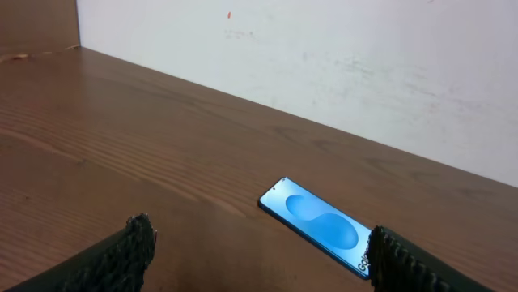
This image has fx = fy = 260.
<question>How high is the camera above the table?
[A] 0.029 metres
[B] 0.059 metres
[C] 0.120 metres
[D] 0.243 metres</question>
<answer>D</answer>
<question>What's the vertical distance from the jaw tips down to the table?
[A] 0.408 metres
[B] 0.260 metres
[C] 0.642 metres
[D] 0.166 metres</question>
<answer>D</answer>
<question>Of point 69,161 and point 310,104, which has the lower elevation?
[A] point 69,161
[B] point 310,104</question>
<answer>A</answer>
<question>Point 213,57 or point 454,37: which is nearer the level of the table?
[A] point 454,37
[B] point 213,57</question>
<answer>B</answer>
